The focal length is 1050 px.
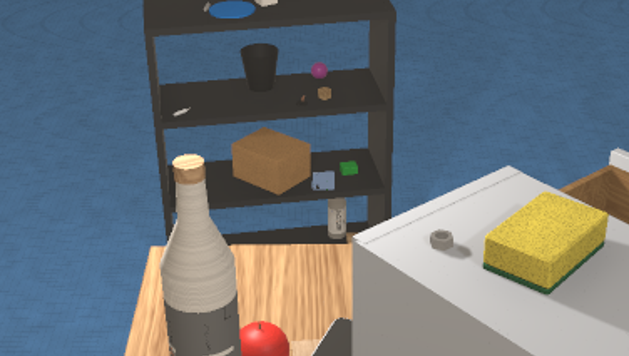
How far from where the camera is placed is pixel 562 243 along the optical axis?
91.2cm

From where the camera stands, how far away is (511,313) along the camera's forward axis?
0.884m

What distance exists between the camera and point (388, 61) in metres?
2.355

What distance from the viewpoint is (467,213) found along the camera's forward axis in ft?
3.370

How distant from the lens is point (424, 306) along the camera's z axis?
3.057ft
